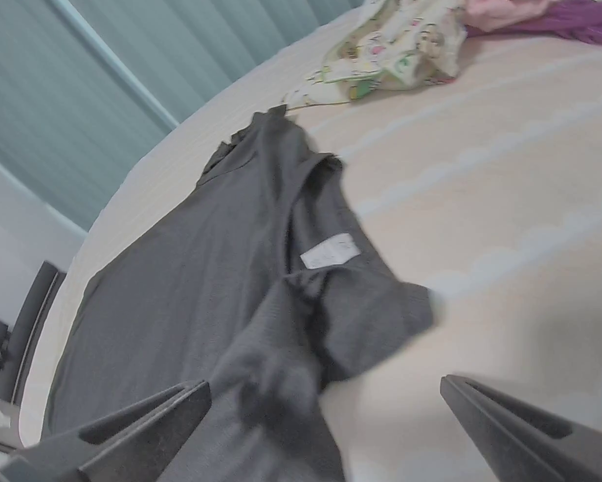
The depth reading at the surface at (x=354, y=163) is 0.207m.
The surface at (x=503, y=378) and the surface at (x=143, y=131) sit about 2.001m from each other.
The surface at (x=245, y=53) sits 1.249m from the camera.
